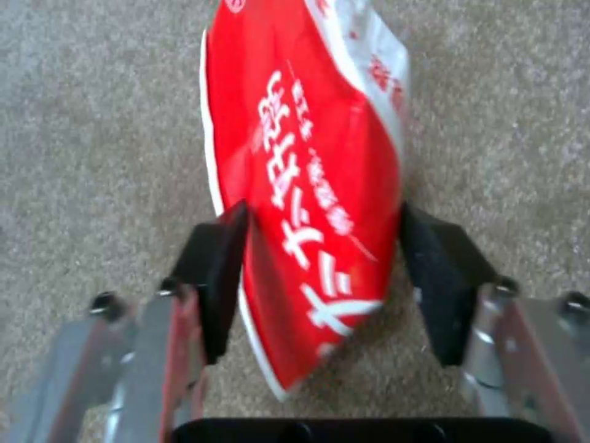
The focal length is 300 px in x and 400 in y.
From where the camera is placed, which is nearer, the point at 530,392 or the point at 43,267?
the point at 530,392

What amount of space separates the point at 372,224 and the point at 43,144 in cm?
21.8

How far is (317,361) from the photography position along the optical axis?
109 millimetres

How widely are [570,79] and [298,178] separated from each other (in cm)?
15.5

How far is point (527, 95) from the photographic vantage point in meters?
0.16

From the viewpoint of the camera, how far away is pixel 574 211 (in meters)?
0.13

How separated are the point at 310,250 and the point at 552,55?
6.38 inches

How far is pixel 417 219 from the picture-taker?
0.343 ft

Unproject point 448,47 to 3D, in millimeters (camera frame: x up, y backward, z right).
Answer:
(75, -171, 88)

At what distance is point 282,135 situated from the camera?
4.47 inches

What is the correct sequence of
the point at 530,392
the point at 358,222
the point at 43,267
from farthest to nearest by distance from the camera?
the point at 43,267, the point at 358,222, the point at 530,392

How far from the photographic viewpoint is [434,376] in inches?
4.98

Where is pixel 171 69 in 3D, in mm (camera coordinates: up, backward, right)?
(76, -198, -82)

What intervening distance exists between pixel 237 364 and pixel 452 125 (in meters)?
0.14

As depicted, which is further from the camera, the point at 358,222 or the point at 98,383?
the point at 358,222

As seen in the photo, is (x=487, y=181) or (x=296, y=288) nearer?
(x=296, y=288)

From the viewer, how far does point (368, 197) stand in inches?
3.84

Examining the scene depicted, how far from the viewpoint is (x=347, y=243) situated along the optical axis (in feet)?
0.32

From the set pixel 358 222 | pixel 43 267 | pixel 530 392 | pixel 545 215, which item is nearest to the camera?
pixel 530 392

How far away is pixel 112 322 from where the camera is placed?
7.4cm

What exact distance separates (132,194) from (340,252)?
5.28 inches

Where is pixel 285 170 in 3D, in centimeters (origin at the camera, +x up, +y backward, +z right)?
(1.4, -11.3, -0.4)
